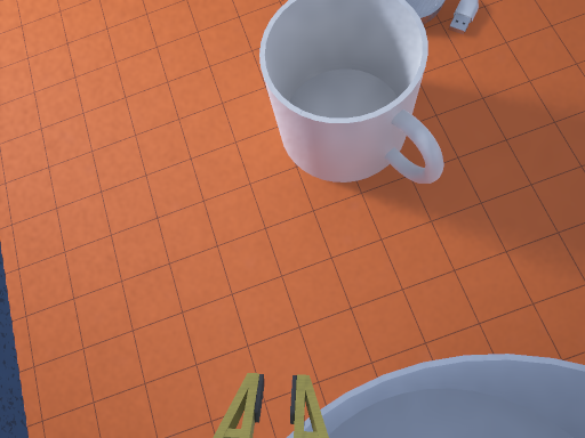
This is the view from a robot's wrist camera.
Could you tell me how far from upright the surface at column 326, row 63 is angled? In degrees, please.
0 degrees
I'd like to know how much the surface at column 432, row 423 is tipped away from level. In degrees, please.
0 degrees
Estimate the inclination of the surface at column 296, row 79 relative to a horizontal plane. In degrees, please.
90 degrees
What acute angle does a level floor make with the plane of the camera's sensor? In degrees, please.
18 degrees
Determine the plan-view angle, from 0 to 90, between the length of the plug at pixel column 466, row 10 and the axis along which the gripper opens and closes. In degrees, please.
64 degrees
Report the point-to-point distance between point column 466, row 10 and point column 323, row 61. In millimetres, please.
115 mm
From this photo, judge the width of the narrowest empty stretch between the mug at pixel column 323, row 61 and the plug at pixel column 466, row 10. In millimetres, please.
63 mm
